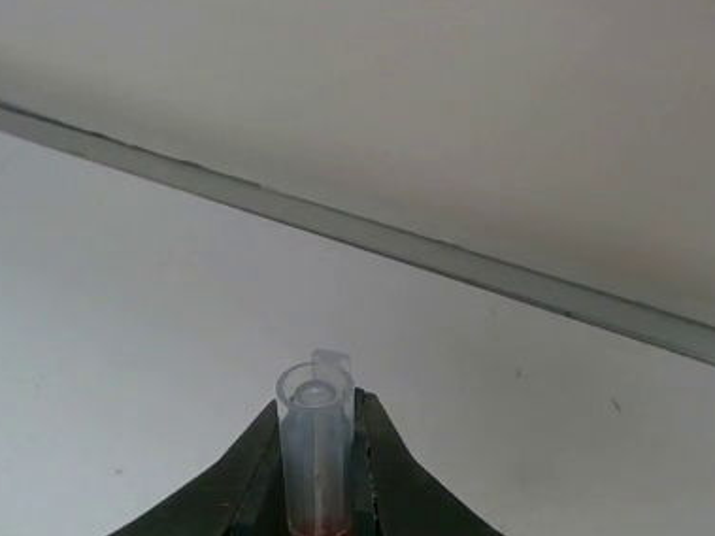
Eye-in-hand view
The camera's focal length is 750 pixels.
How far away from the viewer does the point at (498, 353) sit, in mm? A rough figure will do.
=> Approximately 354mm.
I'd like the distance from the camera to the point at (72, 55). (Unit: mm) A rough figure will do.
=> I'd estimate 463mm.
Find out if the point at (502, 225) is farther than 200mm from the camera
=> yes
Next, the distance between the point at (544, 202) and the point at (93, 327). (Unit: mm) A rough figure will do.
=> They're about 246mm apart.
